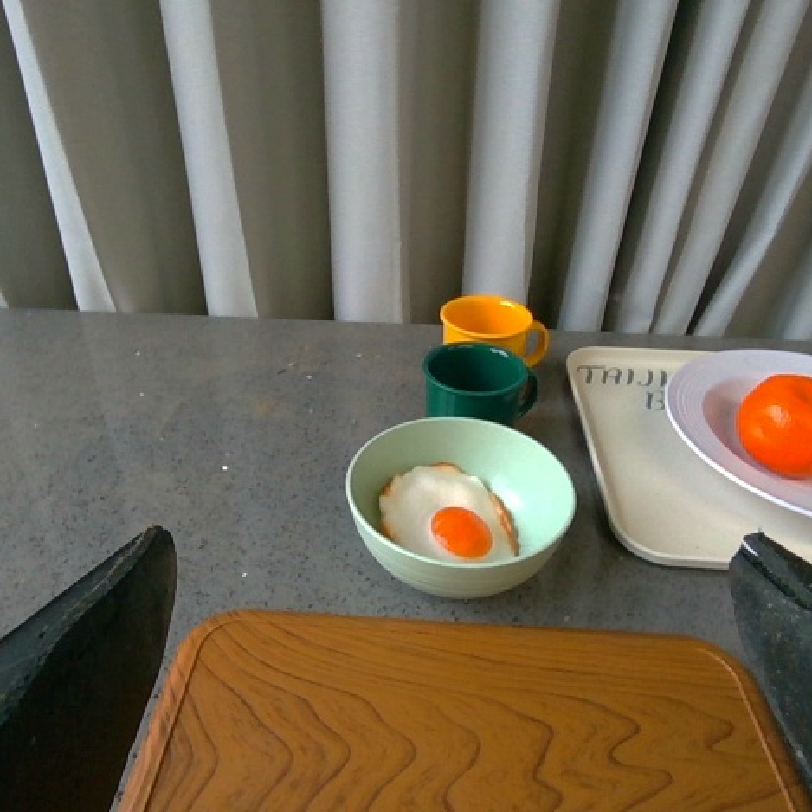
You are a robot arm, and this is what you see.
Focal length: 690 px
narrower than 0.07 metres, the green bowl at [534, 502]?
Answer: No.
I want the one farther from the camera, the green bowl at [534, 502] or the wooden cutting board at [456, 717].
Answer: The green bowl.
